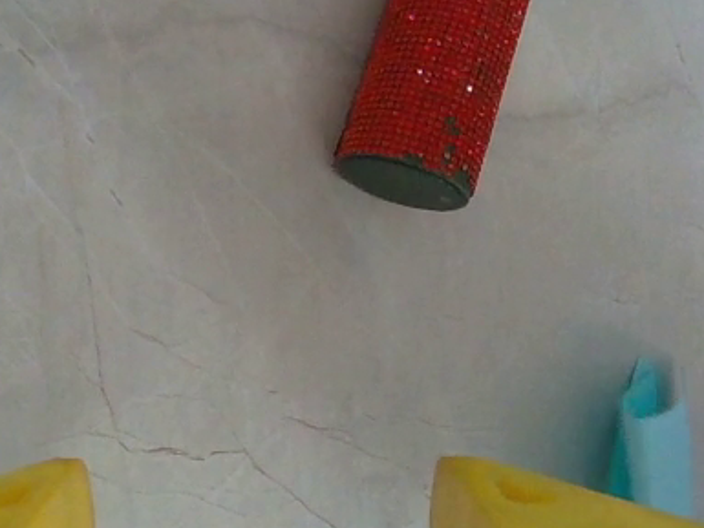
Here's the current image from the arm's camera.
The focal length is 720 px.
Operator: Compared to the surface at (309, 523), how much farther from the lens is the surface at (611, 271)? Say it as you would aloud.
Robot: nine centimetres
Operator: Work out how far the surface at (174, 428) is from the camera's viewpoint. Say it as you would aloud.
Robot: eighteen centimetres
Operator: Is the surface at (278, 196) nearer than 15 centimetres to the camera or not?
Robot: no
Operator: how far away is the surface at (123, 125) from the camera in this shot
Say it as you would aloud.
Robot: seventeen centimetres
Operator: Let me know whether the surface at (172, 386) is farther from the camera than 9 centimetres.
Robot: yes
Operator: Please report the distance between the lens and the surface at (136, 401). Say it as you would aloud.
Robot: eighteen centimetres
